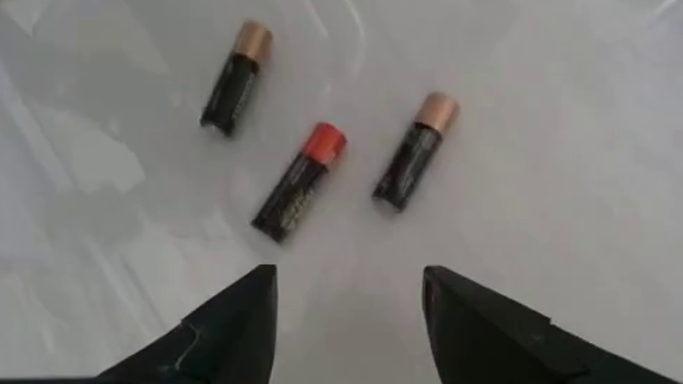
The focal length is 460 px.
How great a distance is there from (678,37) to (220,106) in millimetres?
188

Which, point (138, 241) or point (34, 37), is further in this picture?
point (34, 37)

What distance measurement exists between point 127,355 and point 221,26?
0.145 m

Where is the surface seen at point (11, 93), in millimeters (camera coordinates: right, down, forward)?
(-151, -45, 198)

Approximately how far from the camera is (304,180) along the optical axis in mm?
171

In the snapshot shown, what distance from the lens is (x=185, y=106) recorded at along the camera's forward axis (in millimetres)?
194

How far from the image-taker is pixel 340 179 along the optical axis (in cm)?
18.3

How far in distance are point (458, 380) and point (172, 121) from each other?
156 mm

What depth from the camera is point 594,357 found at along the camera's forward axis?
6.5 cm

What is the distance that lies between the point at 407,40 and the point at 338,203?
7.8 centimetres

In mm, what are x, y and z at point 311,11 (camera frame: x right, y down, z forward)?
(-14, -81, 206)

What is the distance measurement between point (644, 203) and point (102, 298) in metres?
0.209

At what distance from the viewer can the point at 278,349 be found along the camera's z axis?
0.164 meters

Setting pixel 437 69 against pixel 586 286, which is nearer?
pixel 586 286

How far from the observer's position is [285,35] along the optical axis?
202mm

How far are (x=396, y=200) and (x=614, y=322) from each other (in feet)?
0.286

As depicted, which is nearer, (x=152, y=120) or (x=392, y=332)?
(x=392, y=332)

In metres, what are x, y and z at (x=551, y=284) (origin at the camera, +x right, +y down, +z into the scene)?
(0.075, 0.034, 0.170)

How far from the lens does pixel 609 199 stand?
0.178 metres

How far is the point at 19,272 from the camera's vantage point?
174mm

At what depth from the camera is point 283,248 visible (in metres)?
0.175
